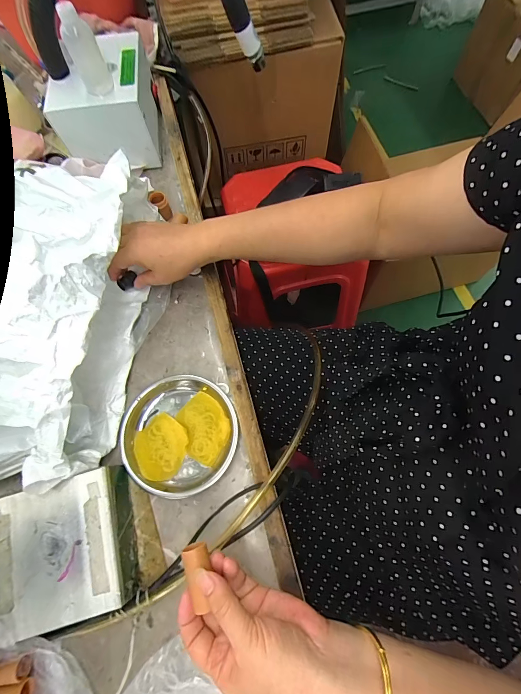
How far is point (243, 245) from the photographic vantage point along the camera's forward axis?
1.226 feet

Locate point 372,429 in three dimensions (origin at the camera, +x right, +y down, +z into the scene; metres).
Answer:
(0.117, 0.086, 0.338)

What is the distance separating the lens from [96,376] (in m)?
0.401

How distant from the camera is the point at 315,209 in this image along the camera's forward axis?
357mm

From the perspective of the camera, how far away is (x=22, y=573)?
11.73 inches

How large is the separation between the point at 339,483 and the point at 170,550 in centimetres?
21.6

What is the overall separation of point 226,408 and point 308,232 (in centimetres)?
22.0

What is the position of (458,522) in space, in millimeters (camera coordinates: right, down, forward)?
(156, 138, 256)

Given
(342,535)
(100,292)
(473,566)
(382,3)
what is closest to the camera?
(473,566)

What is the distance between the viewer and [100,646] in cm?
31.8

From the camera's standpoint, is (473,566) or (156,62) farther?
(156,62)

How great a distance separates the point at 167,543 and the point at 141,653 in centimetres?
9.5

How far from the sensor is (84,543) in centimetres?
30.5

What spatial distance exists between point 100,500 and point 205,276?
11.00 inches

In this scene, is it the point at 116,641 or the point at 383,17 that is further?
the point at 383,17

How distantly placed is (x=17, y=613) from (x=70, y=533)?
0.232 ft

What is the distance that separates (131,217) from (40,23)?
25.4 centimetres

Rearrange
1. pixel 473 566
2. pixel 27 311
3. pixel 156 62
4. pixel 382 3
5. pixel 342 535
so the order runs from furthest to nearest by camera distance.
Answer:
1. pixel 382 3
2. pixel 156 62
3. pixel 342 535
4. pixel 27 311
5. pixel 473 566

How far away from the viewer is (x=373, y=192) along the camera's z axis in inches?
13.46

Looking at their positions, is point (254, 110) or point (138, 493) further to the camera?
point (254, 110)

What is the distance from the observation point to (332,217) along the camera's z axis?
34.9 centimetres

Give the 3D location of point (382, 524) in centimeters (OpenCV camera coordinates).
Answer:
(12.5, 18.2, 33.5)

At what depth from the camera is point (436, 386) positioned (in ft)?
0.929
